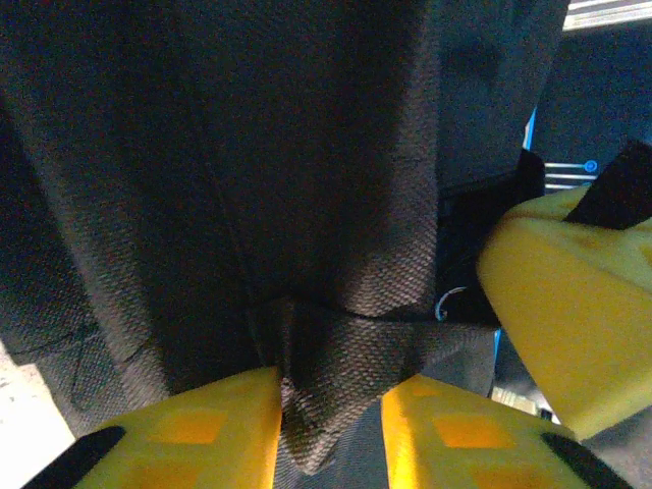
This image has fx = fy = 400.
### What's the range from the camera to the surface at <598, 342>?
About 2.6 inches

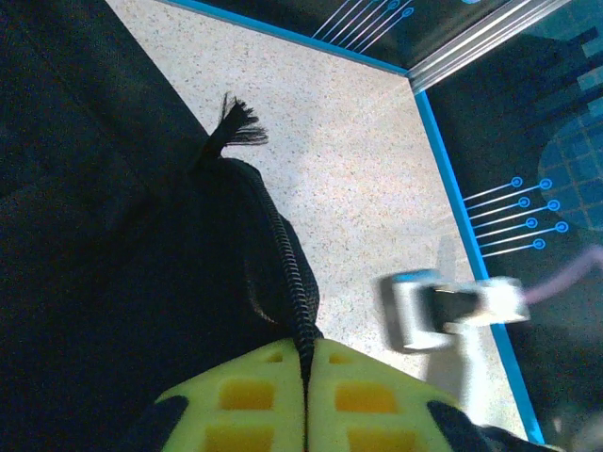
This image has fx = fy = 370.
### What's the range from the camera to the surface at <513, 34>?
About 23.5 inches

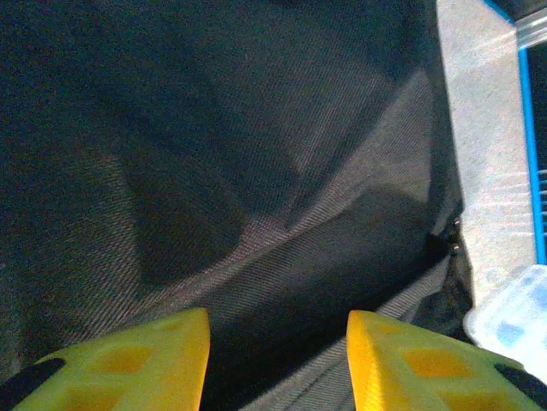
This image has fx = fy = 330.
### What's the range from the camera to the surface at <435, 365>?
About 2.7 inches

